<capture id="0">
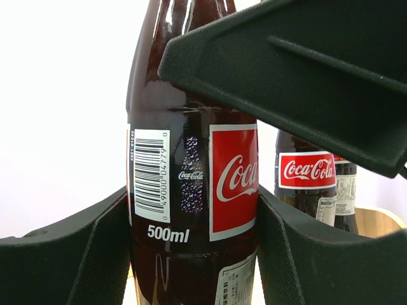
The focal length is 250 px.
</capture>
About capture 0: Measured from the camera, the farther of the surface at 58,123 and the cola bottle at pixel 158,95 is the surface at 58,123.
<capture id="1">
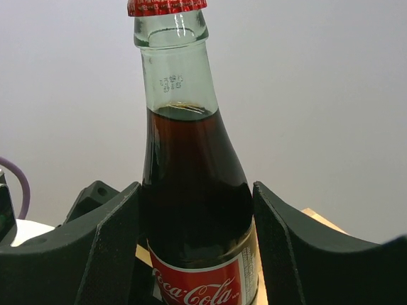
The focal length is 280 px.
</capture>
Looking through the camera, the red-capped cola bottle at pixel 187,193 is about 4.9 in away.
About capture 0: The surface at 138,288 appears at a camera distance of 4.4 in.
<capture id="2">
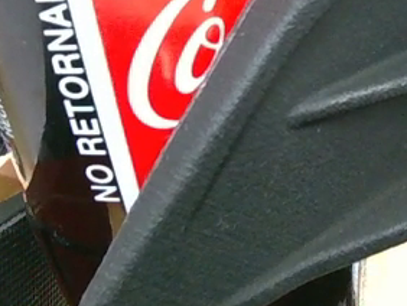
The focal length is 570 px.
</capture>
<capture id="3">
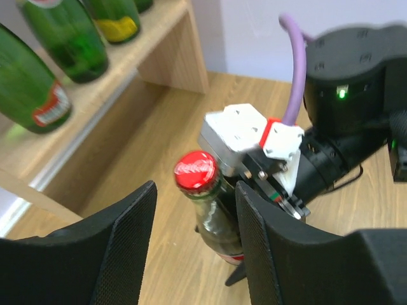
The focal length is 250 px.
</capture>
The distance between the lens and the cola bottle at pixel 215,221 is 7.2 in.
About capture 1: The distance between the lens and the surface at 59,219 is 34.9 in.
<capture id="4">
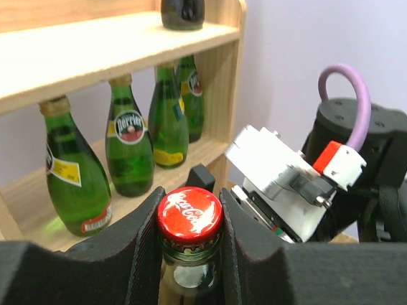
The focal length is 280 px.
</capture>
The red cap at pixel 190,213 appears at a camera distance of 4.3 in.
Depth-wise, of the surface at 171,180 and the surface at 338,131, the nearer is the surface at 338,131.
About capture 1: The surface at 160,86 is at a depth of 4.7 in.
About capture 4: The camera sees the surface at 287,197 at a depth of 7.0 in.
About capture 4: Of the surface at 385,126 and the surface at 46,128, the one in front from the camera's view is the surface at 385,126.
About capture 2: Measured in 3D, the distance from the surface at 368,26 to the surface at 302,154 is 0.7 in.
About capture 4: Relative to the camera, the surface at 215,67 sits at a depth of 19.5 in.
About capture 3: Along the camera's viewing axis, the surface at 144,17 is 16.2 in out.
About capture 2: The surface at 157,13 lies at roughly 2.7 in from the camera.
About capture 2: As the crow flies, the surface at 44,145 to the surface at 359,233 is 1.8 in.
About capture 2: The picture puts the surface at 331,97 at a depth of 2.7 in.
